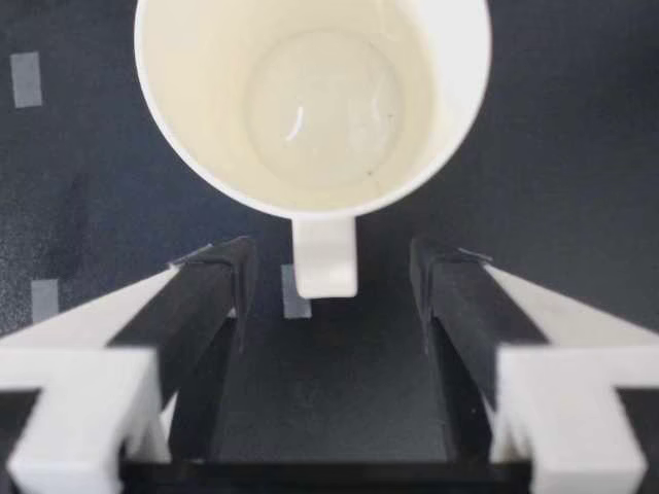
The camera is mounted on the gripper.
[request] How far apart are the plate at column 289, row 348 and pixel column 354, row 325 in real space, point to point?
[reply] I can't spot any plate.
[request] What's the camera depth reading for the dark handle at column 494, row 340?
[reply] I can't tell, because I don't see any dark handle.
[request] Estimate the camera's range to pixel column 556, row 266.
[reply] 23.0 cm
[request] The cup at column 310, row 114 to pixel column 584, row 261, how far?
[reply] 10.9 cm
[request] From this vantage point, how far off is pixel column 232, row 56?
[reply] 19.8 cm
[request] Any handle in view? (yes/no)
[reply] yes
